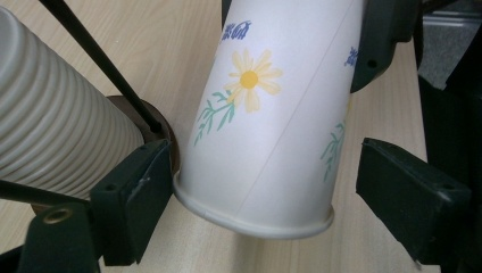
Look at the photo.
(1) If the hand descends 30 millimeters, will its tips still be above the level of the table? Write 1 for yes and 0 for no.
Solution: 1
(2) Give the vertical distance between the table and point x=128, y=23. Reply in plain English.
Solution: It's 0 millimeters up.
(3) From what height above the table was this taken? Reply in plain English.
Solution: It's 172 millimeters up.
